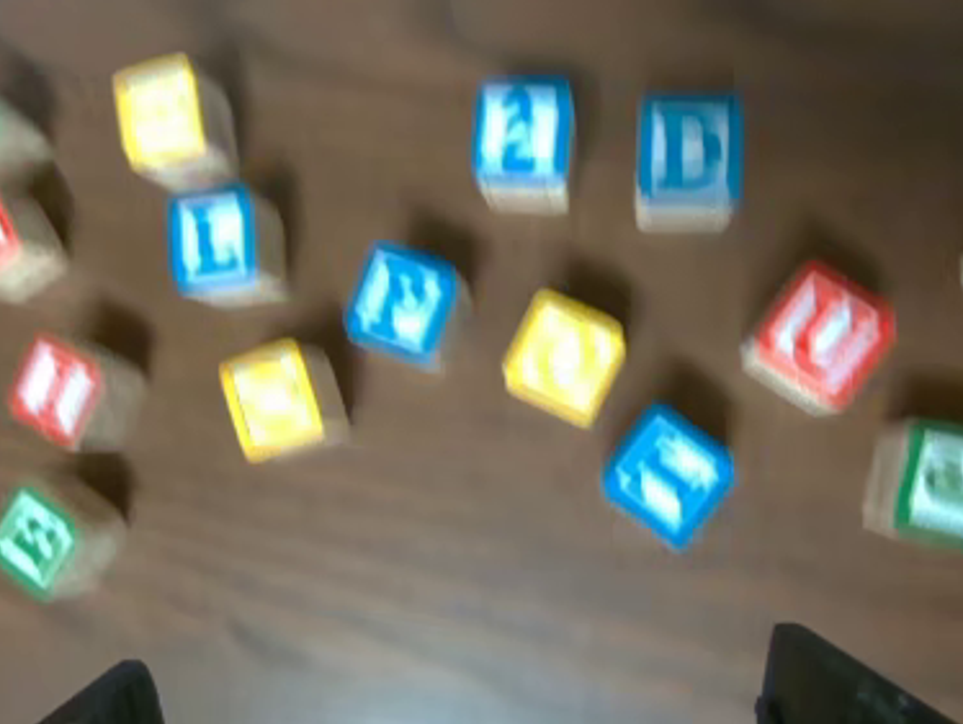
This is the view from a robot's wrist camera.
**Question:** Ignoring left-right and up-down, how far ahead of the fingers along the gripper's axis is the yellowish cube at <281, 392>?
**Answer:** 18.4cm

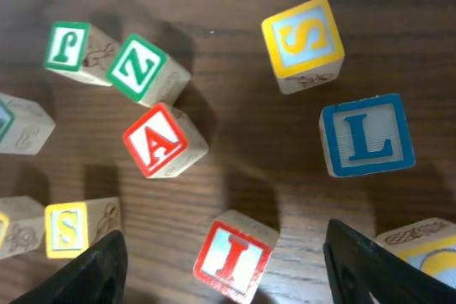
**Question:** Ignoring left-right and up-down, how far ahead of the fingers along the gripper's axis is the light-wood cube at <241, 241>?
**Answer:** 2.3cm

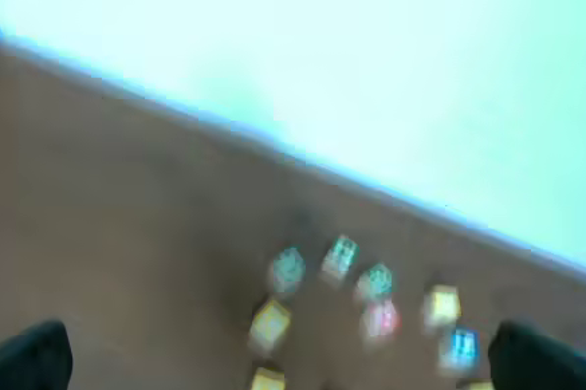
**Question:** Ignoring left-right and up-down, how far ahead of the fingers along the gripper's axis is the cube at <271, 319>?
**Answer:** 28.4cm

